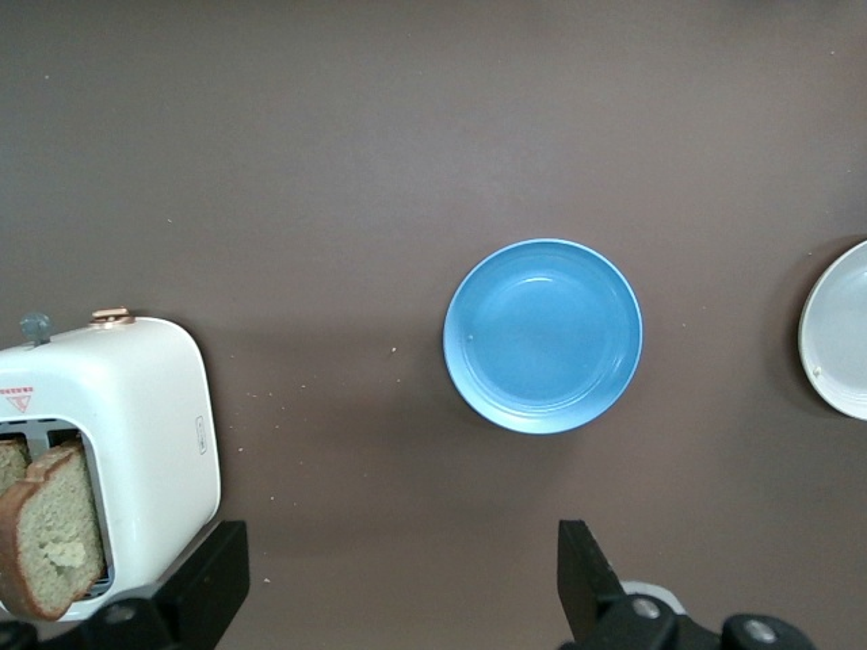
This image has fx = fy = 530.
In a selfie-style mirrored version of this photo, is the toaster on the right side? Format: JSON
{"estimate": "yes"}
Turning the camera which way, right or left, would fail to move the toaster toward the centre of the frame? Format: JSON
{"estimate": "right"}
